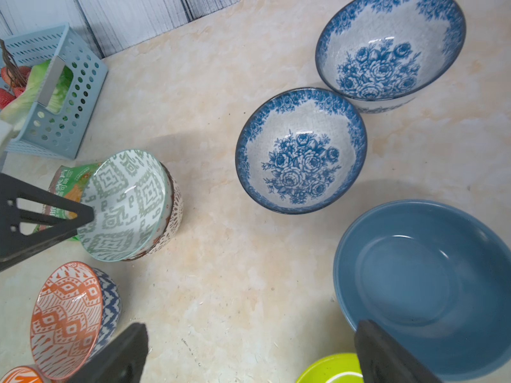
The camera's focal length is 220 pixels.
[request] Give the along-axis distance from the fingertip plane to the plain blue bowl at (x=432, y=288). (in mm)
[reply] 68
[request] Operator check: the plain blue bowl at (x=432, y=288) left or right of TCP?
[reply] right
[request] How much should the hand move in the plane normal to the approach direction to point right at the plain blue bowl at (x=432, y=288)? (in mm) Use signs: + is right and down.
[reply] 152, 54
